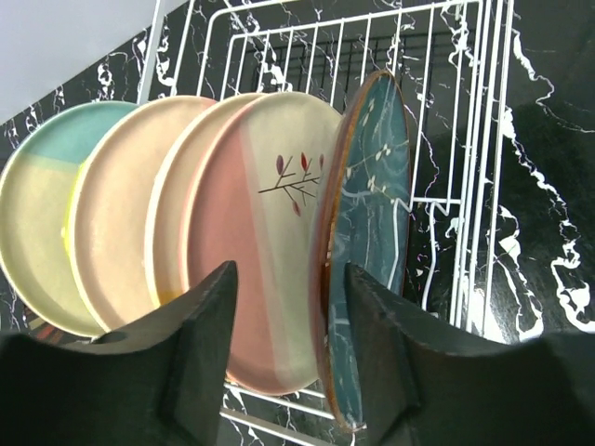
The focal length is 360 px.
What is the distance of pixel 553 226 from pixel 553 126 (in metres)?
0.087

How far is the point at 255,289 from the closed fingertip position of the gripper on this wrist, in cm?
7.8

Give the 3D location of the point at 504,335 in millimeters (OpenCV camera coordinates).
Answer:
(172, 92, 301)

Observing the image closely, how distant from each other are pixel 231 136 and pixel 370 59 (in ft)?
0.814

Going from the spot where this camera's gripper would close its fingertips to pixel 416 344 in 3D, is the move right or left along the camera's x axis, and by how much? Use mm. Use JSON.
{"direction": "right", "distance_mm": 24}

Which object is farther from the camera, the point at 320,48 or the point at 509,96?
the point at 320,48

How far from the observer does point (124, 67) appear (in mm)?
525

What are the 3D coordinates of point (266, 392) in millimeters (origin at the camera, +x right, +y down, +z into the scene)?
(-21, 106, 230)

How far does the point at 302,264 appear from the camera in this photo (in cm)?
24.9

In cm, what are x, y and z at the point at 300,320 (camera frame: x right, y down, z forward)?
(0.1, 6.5, 25.2)

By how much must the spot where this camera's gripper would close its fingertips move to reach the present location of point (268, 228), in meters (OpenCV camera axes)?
(-0.017, -0.018, 0.079)

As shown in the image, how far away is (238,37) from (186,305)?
0.444 metres

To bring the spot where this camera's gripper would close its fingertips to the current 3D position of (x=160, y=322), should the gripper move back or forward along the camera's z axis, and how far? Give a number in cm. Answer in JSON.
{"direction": "back", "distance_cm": 6.5}

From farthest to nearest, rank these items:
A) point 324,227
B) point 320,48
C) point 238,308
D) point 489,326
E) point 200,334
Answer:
point 320,48 → point 489,326 → point 238,308 → point 324,227 → point 200,334

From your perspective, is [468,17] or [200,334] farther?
[468,17]

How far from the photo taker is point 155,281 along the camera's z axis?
0.191 metres

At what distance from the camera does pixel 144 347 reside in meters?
0.062

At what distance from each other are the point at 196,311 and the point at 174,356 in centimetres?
2.4

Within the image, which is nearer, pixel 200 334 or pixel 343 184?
pixel 200 334

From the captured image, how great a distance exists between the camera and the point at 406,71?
1.204 ft

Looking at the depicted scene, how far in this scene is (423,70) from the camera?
0.360 meters

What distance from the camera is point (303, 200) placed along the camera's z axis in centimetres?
25.4

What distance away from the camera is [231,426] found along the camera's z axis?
14.93 inches

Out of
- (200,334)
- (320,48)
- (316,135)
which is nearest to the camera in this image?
(200,334)

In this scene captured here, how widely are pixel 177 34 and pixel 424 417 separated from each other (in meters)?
0.557

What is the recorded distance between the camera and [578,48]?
0.313 m

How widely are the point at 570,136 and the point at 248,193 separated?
11.08 inches
